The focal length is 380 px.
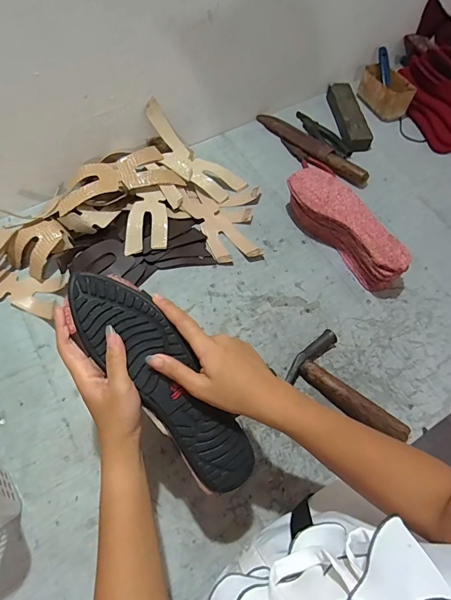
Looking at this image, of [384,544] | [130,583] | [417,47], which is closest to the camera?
[384,544]

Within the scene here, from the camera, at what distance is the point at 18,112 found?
584mm

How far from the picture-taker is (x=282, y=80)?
2.878 ft

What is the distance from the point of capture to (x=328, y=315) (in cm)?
63.7

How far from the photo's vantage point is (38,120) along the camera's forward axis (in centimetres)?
60.7

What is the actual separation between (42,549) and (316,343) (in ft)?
1.46

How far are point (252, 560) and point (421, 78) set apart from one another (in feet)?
3.41

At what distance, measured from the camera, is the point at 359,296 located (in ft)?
2.16

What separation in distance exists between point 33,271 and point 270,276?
396 millimetres

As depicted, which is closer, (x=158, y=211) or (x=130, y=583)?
(x=130, y=583)

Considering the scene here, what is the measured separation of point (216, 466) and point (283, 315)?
317mm

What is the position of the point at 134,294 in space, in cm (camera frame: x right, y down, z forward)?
(-9.0, -0.5, 37.5)

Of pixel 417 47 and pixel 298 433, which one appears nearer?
pixel 298 433

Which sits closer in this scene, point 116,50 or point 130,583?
point 130,583

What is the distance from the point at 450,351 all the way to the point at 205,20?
2.229ft

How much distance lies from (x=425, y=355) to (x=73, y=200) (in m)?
0.62

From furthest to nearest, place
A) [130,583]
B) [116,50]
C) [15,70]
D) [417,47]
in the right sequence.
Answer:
[417,47], [116,50], [15,70], [130,583]

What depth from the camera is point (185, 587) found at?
44.0cm

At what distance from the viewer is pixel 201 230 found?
0.70 metres

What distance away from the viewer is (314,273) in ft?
2.22

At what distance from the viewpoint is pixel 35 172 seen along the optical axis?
67.6cm

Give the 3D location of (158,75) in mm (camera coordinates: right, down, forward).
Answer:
(-117, -390, 662)

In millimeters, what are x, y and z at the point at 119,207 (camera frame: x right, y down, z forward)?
(-194, -170, 699)
